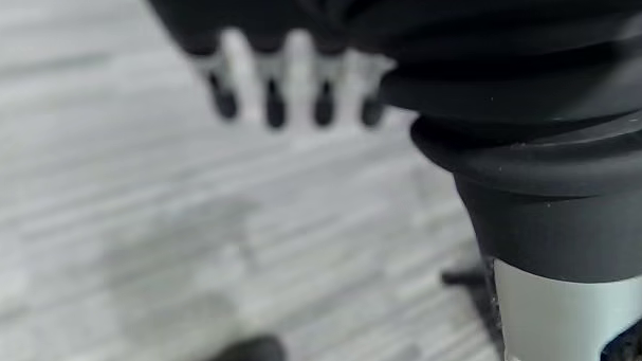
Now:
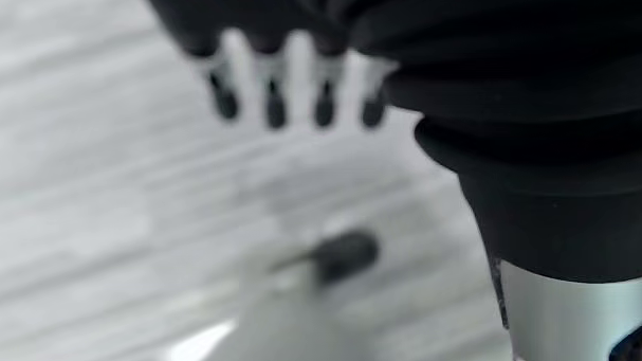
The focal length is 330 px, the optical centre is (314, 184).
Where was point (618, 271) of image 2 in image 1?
on the gripper
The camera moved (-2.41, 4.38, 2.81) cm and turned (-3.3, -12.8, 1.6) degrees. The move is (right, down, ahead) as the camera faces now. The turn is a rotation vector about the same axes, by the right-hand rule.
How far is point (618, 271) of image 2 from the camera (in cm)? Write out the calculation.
Same point in image 1: it moves with the camera, so can't triangulate
Estimated depth ~ 10.4 cm
